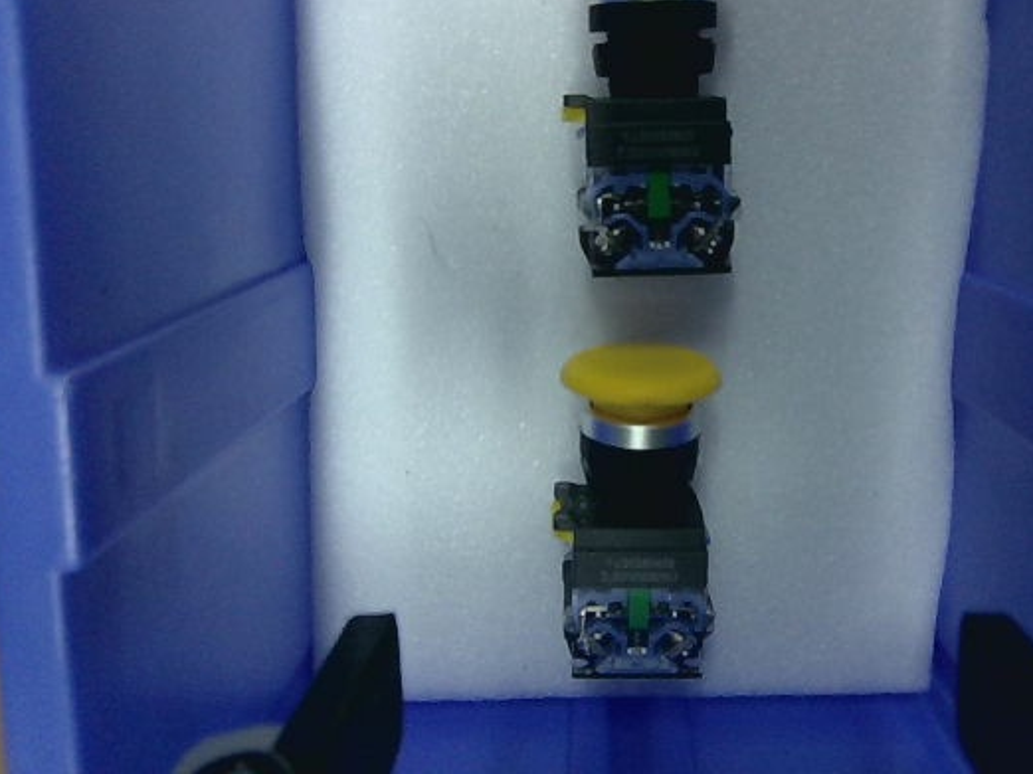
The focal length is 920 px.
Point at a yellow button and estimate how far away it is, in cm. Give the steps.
Location: (632, 383)
Opposite edges: (564, 384), (719, 384)
Size in the image = 719 - 564 = 155 px
True size: about 3.6 cm
Depth = focal length * true size / size in the image = 920 * 3.6 / 155 = 21.4 cm
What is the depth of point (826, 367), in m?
0.241
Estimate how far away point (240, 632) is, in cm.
20.1
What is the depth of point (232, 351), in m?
0.190
